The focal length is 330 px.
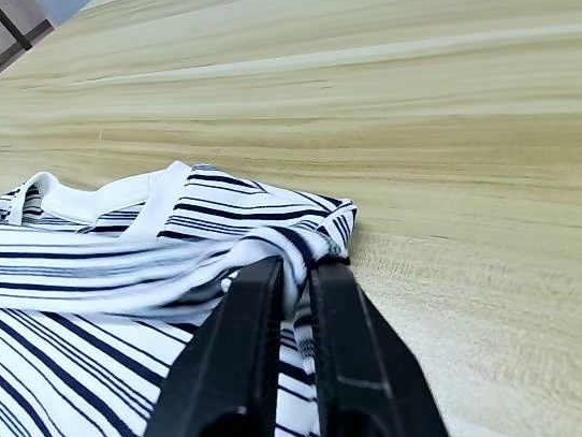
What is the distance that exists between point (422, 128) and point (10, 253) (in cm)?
23.3

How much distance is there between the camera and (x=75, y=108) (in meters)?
0.357

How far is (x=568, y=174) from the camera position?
0.126 m

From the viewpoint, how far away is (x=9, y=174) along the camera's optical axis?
31.3cm

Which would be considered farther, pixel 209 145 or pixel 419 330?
pixel 209 145

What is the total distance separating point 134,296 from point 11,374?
2.80 inches

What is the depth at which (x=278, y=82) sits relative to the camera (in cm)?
25.1

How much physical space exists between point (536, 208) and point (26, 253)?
24.3 cm

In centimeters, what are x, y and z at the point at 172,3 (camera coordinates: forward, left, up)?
(49.1, 16.6, 30.1)

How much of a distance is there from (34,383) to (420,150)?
0.675 feet

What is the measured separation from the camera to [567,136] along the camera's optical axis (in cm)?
13.8

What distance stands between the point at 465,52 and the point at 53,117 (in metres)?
0.393

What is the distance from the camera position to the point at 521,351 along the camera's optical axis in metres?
0.094

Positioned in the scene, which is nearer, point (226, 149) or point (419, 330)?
point (419, 330)

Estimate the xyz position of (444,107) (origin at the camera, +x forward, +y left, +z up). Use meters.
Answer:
(0.175, -0.081, 0.058)

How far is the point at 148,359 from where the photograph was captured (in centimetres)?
13.0

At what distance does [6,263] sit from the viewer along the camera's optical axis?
0.181 metres

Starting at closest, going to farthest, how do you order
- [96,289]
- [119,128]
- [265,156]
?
1. [96,289]
2. [265,156]
3. [119,128]

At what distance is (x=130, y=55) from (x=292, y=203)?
14.60 inches

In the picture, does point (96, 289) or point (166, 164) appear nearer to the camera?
point (96, 289)

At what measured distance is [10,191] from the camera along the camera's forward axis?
0.951 feet

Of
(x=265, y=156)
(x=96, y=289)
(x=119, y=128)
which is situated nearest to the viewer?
(x=96, y=289)

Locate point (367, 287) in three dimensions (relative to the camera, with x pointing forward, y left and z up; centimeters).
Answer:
(12.3, -3.0, -2.7)
